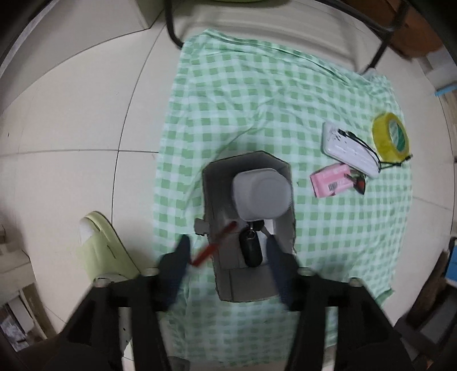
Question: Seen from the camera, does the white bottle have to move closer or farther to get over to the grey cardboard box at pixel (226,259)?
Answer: farther

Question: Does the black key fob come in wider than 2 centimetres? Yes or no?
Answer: yes

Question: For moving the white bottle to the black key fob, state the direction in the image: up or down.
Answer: down

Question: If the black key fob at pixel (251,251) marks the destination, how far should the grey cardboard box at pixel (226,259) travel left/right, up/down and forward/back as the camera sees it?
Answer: right: 4.1 centimetres; up: 1.8 centimetres; back: 1.2 centimetres

